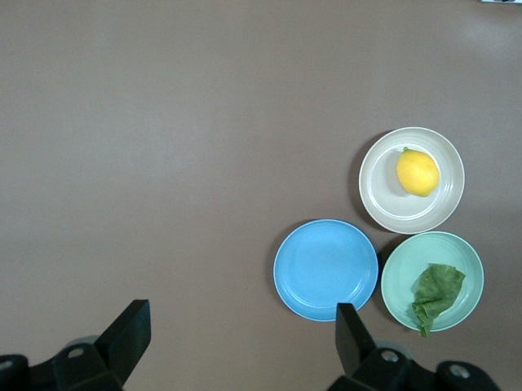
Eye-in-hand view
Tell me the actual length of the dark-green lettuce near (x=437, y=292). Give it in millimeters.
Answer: Probably 119 mm.
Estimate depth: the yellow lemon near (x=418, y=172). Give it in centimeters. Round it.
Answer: About 55 cm.
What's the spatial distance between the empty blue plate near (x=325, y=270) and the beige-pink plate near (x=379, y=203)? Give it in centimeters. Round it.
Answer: About 16 cm apart.
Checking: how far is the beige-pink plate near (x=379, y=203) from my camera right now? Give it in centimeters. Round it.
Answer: It's 60 cm away.
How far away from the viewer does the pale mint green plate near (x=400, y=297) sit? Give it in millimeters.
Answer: Looks like 615 mm.
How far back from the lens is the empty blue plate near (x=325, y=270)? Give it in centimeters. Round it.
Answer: Approximately 61 cm.
